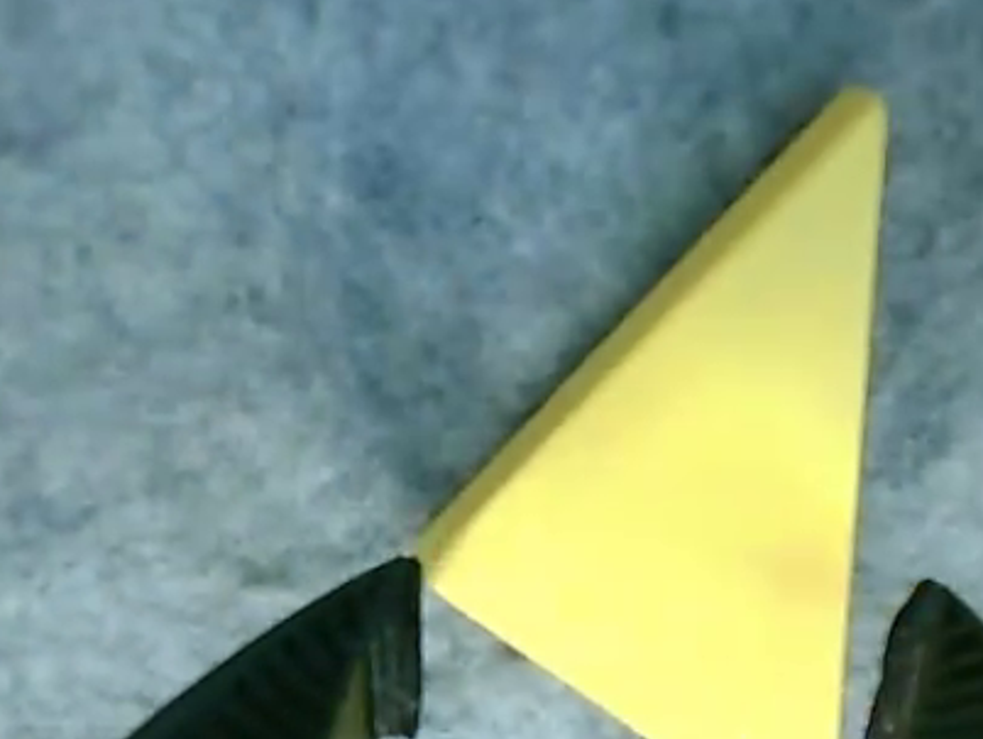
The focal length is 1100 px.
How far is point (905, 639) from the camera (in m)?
0.110
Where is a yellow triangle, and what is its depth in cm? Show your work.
Position in the image: (654, 478)
Edge pixels: (507, 445), (858, 472)
Apparent span = √((858 − 507)² + (472 − 445)²) = 352 px
Physical span ≈ 3.9 cm
Distance from the camera = focal length × physical span ÷ apparent span = 1100 × 3.9 ÷ 352 = 12.2 cm
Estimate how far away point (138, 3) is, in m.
0.107
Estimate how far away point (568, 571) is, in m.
0.125
